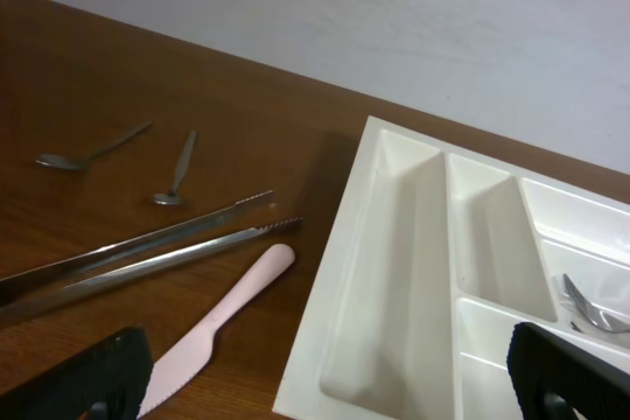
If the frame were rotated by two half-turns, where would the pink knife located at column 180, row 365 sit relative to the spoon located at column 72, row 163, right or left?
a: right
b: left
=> a: right
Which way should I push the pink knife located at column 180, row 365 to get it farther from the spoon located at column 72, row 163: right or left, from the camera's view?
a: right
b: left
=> a: right
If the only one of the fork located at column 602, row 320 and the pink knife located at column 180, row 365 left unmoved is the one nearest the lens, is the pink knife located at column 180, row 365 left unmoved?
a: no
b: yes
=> b: yes
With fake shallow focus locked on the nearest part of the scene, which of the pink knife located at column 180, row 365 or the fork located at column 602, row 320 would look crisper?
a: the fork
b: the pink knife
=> b: the pink knife
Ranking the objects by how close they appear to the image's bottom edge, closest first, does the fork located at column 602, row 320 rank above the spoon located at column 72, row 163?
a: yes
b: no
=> a: yes
